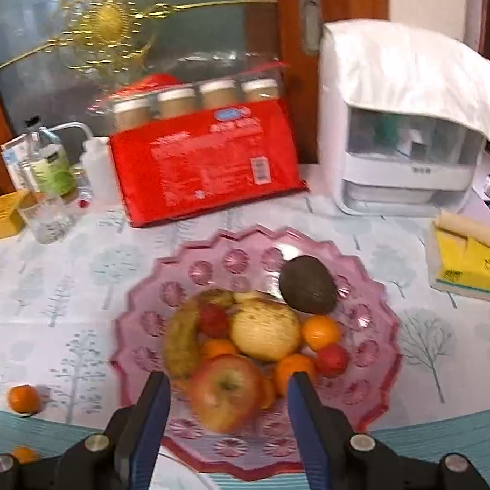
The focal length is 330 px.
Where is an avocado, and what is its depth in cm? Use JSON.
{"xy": [308, 284], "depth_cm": 31.1}
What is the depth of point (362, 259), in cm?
43.0
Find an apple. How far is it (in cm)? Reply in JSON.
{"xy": [225, 392], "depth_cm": 24.8}
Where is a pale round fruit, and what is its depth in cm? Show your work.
Pixel: (266, 327)
Opposite edges: (230, 328), (300, 336)
Size in the image = √((300 - 230)² + (336 - 328)²) = 70 px
True size ≈ 6.9 cm
Distance = focal length × true size / size in the image = 330 × 6.9 / 70 = 32.5 cm
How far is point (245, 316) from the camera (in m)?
0.32
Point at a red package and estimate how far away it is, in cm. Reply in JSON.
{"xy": [211, 168], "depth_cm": 46.6}
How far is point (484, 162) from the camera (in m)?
1.90
